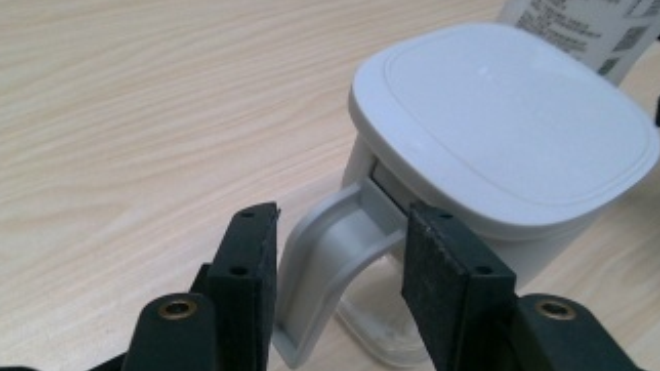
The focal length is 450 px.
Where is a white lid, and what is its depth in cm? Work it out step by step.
Position in the image: (513, 140)
Endpoints: (381, 51), (608, 202)
Size in the image = sqrt((608 - 381)^2 + (202 - 51)^2) = 273 px
Real size: about 7.4 cm
Depth = focal length * real size / size in the image = 450 * 7.4 / 273 = 12.2 cm
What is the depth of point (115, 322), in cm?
19.1
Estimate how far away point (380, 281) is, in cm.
22.1
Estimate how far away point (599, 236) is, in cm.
26.6
